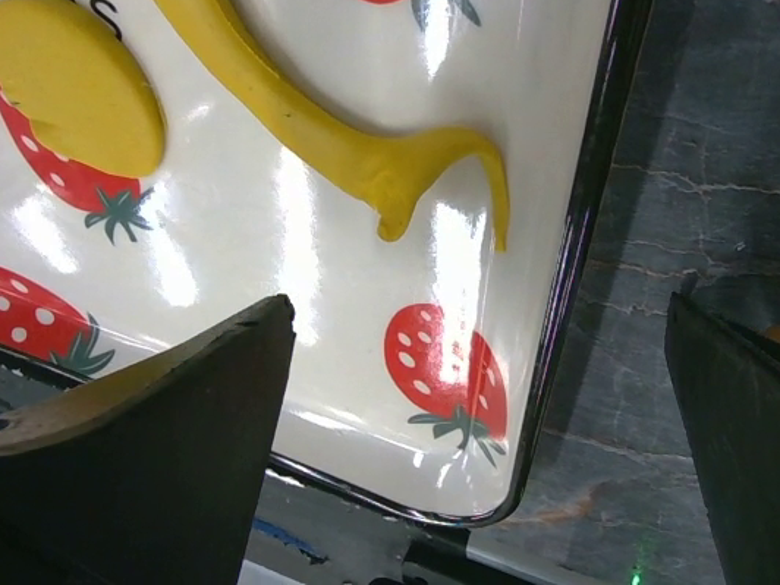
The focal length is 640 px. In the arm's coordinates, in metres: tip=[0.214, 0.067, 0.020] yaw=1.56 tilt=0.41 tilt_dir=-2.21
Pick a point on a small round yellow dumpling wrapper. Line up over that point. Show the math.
Small round yellow dumpling wrapper: at (69, 75)
Where the gripper would land: (495, 276)
Error right in the picture: about -0.115 m
Error up in the picture: about 0.039 m
Picture right, in the arm's axes = (cos(yaw), sin(yaw)) = (cos(1.56), sin(1.56)) = (0.011, 1.000)
Picture up, in the arm's axes = (-sin(yaw), cos(yaw)) = (-1.000, 0.011)
Move = error right * picture right + error up * picture up = -0.115 * (0.011, 1.000) + 0.039 * (-1.000, 0.011) = (-0.040, -0.115) m
Goal = tip + move = (0.214, 0.067) + (-0.040, -0.115) = (0.174, -0.048) m
Distance to move = sqrt((-0.040)^2 + (-0.115)^2) = 0.122 m
Lined up already (within 0.02 m)? 0.122 >= 0.02, so no
